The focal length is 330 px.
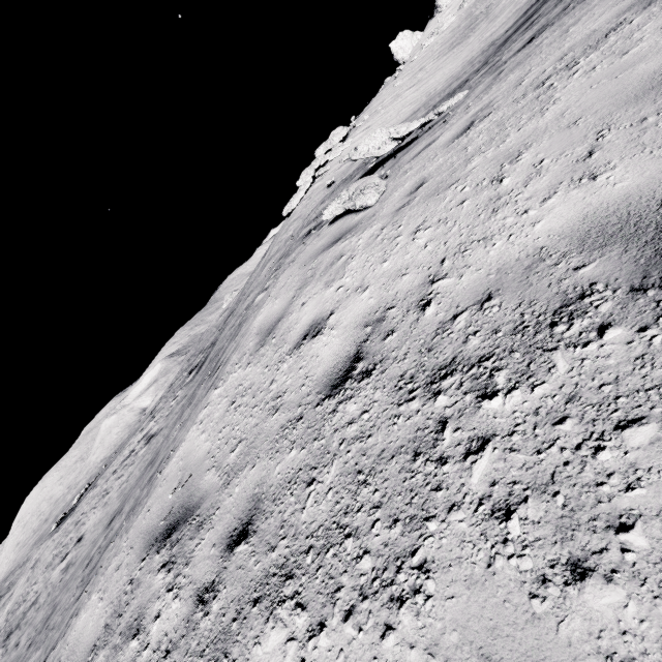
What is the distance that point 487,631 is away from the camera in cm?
104

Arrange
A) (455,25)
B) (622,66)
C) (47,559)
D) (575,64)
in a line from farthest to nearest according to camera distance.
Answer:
(455,25)
(47,559)
(575,64)
(622,66)

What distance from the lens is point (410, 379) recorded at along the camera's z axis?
2.13 m

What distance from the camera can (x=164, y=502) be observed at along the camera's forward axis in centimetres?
377

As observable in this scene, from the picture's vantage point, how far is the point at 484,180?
9.84ft

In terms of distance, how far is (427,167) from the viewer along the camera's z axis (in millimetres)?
4586

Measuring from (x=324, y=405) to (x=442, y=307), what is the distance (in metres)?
1.19

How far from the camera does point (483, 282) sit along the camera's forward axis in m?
2.26

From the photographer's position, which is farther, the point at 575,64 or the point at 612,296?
the point at 575,64

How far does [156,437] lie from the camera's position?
1510 cm

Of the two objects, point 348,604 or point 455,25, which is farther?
point 455,25

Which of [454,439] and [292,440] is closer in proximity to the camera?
[454,439]

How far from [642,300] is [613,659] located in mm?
1260

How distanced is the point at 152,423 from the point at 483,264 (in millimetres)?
20597

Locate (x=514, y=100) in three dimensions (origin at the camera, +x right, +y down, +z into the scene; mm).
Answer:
(2271, -2846, 4094)

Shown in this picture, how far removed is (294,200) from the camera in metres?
20.2

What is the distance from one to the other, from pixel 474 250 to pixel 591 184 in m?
0.77

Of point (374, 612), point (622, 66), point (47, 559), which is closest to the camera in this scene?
point (374, 612)

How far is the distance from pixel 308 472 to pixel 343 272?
248 cm

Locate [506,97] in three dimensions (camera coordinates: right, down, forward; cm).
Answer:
(235, -313, 445)

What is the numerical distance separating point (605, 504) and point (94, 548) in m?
11.5

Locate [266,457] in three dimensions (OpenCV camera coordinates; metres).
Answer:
(-0.54, 1.07, 2.78)

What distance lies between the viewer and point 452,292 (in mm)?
2432
